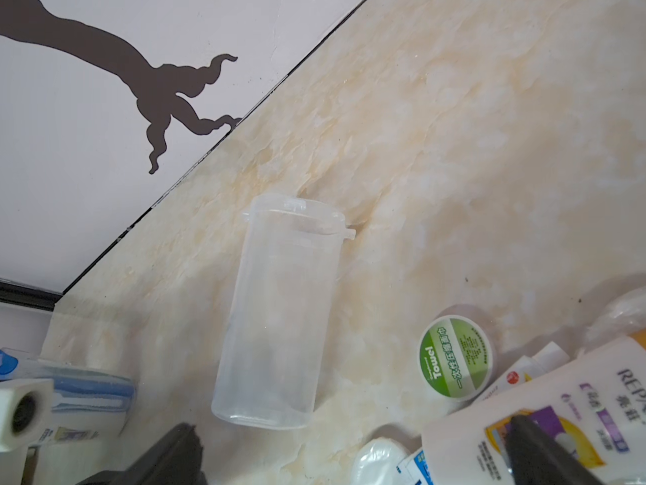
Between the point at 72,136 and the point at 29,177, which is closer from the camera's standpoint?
the point at 72,136

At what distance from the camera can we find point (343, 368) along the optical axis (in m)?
0.255

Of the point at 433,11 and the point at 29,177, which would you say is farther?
the point at 29,177

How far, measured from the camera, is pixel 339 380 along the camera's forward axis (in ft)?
0.829

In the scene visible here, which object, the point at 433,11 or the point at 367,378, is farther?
the point at 433,11

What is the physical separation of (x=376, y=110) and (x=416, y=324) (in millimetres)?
208

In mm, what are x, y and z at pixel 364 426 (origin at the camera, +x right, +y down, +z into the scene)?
(30, 118, 227)

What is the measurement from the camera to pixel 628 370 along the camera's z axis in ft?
0.421

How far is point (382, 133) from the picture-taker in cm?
32.1

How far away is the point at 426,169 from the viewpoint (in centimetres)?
27.1

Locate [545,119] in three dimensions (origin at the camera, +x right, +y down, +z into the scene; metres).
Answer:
(0.155, -0.079, 0.220)

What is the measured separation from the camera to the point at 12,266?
29.23 inches

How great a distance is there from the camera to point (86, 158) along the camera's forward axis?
58.0cm

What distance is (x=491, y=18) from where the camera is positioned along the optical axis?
284mm

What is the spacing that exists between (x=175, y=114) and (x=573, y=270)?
55.4 cm

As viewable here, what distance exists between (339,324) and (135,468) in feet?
0.661

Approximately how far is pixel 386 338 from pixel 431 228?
8.3cm

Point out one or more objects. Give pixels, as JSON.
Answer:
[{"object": "tall clear plastic canister", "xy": [280, 312]}]
